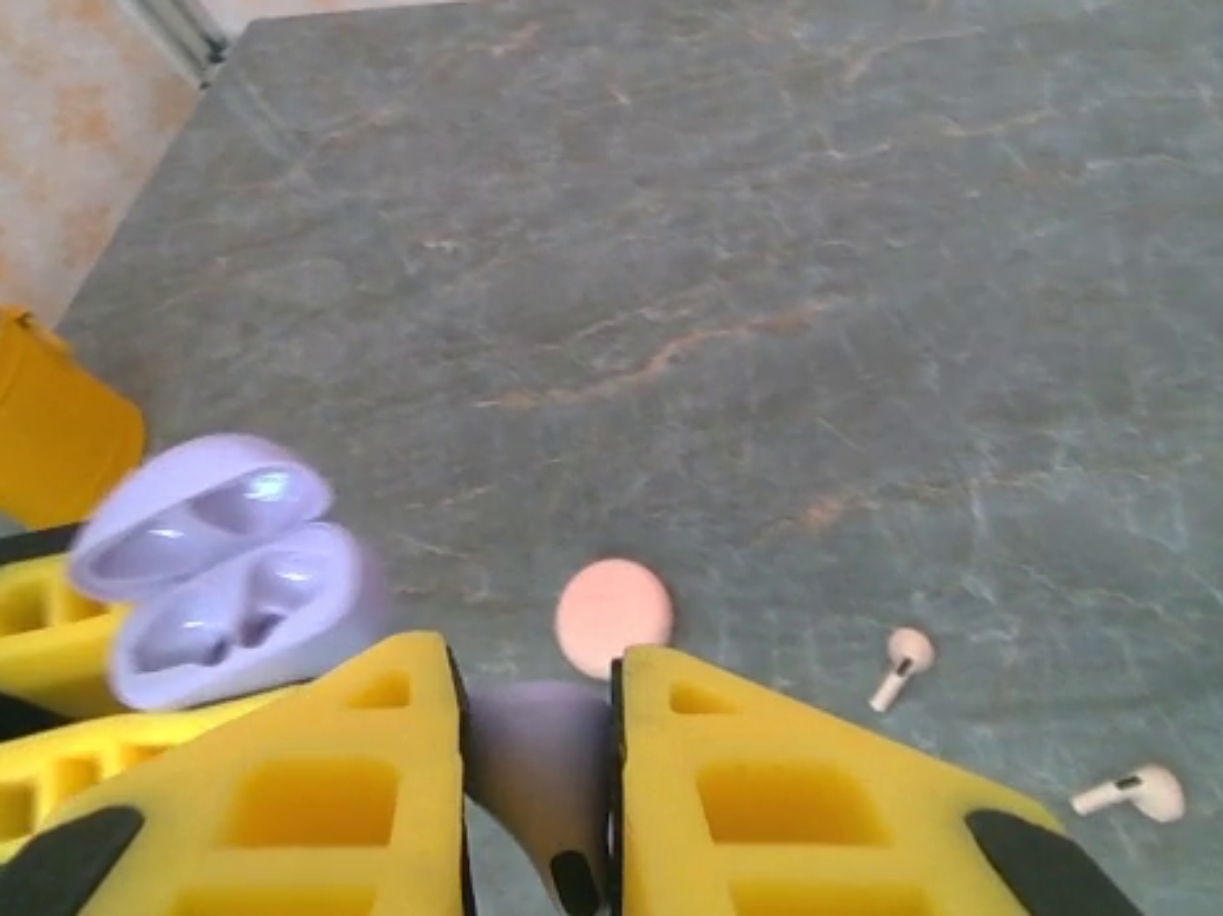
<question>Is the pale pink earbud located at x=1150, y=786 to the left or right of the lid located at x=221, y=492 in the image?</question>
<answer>right</answer>
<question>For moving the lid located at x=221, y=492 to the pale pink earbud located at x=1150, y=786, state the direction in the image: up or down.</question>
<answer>down</answer>
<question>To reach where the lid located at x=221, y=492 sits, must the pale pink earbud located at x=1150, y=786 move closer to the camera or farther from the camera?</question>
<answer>closer</answer>
